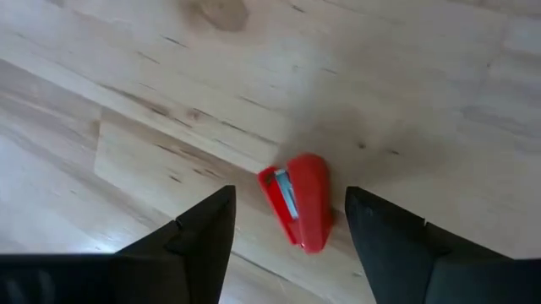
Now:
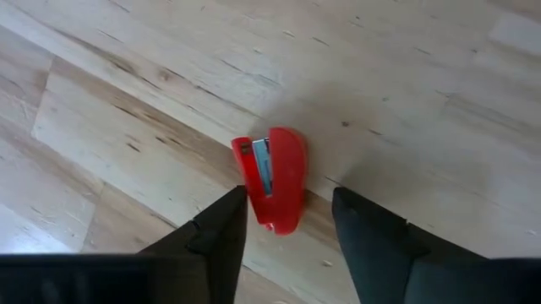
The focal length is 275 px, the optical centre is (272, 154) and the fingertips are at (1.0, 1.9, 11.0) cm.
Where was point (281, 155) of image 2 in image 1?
[303, 178]
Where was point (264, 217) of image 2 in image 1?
[295, 238]
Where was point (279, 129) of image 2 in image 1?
[300, 155]
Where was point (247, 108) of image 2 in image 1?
[269, 138]
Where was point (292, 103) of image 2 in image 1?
[309, 131]
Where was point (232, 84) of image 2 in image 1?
[254, 118]
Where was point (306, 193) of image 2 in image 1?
[333, 212]
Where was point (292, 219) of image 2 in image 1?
[319, 236]
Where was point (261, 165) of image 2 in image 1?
[286, 192]
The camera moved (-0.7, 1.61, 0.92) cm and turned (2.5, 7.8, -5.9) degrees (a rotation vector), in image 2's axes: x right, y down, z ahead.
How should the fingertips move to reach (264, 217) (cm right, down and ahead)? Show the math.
Match in image 1: (295, 238)
Lens distortion: small
Corrected for the turn = (295, 238) rotated by (-2.5, -7.8, 5.9) degrees = (248, 251)
Parallax in y = 251 - 217 = 34 px
Pixels from centre = 251 - 154 = 97 px
Depth = (focal length · move down - pixels from centre · move ahead) / parallax = (275 · 1.61 - 97 · 0.92) / 34 = (442.75 - 89.24) / 34 = 353.51 / 34 = 10.4 cm
Right of the camera = (x - centre x) · depth / focal length = (264 - 272) · 10.4 / 275 = -0.3 cm
Down from the camera = (y - centre y) · depth / focal length = (217 - 154) · 10.4 / 275 = 2.4 cm
Offset = (right, down, depth) - fingertips = (-0.3, 2.4, 10.4) - (1.0, 1.9, 11.0) = (-1.3, 0.5, -0.6) cm
Is that point where the fingertips would close? yes
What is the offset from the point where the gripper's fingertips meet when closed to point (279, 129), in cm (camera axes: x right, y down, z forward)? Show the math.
Match in image 1: (300, 155)
Lens distortion: small
Corrected for the turn = (300, 155) rotated by (-2.5, -7.8, 5.9) degrees = (262, 168)
Parallax in y = 168 - 129 = 39 px
Pixels from centre = 168 - 154 = 14 px
Depth = (focal length · move down - pixels from centre · move ahead) / parallax = (275 · 1.61 - 14 · 0.92) / 39 = (442.75 - 12.88) / 39 = 429.87 / 39 = 11.0 cm
Right of the camera = (x - centre x) · depth / focal length = (279 - 272) · 11.0 / 275 = 0.3 cm
Down from the camera = (y - centre y) · depth / focal length = (129 - 154) · 11.0 / 275 = -1.0 cm
Offset = (right, down, depth) - fingertips = (0.3, -1.0, 11.0) - (1.0, 1.9, 11.0) = (-0.7, -2.9, 0.0) cm
Is that point where the fingertips would close? no
